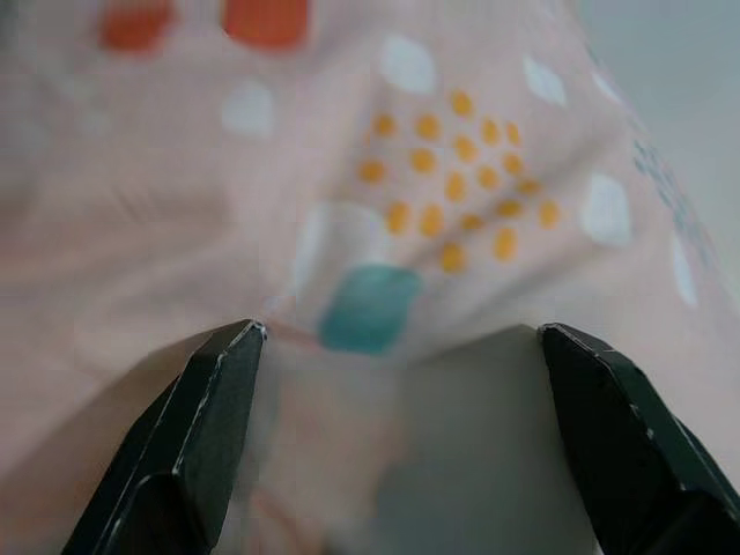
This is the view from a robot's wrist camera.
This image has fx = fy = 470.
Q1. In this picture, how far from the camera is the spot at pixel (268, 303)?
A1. roughly 10.4 centimetres

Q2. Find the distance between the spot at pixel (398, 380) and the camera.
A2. roughly 10.7 centimetres

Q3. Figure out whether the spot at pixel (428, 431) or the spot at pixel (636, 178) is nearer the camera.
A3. the spot at pixel (428, 431)

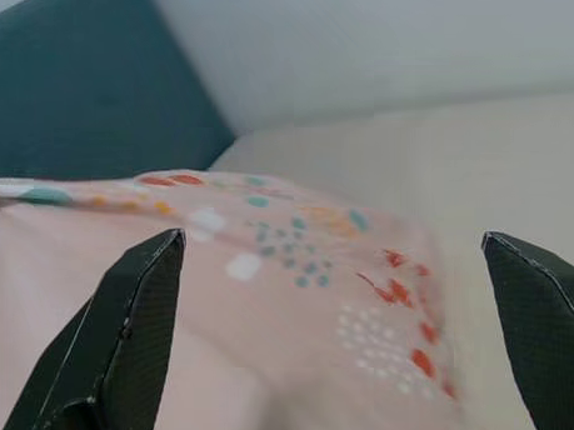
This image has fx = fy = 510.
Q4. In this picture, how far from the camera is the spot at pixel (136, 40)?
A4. roughly 94.9 centimetres

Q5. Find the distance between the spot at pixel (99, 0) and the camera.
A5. roughly 89.4 centimetres

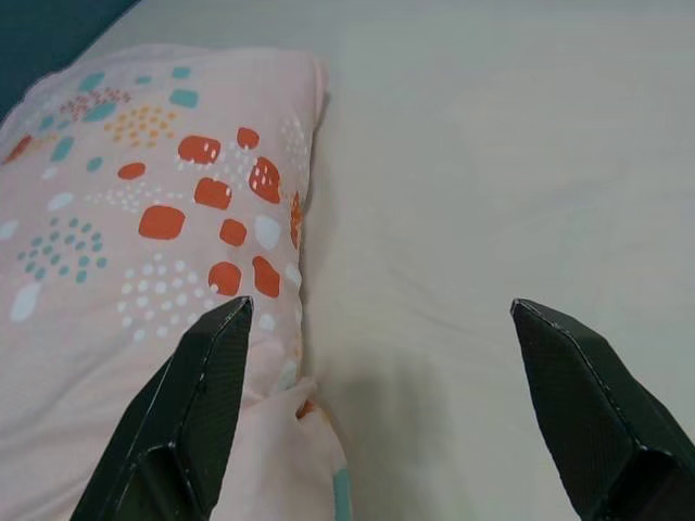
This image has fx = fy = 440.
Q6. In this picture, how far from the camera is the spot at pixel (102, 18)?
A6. roughly 84.9 centimetres

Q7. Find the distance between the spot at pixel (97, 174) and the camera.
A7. roughly 30.2 centimetres

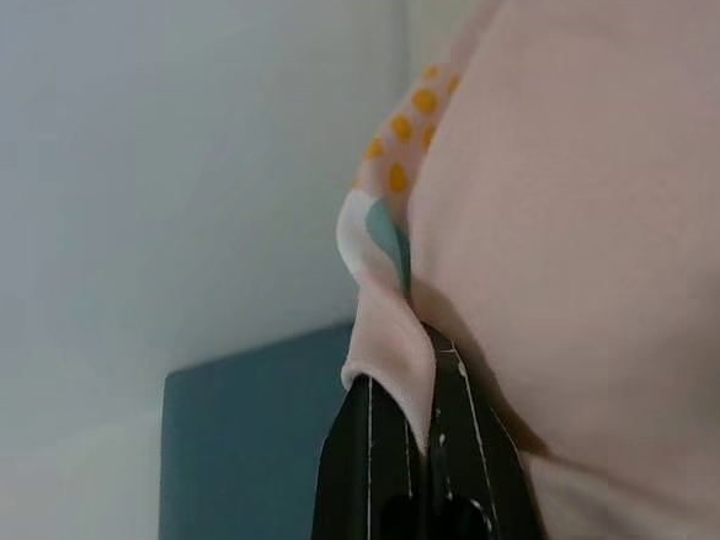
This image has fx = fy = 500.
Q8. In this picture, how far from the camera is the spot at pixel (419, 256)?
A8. roughly 10.4 centimetres

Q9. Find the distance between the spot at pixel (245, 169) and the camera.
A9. roughly 71.3 centimetres

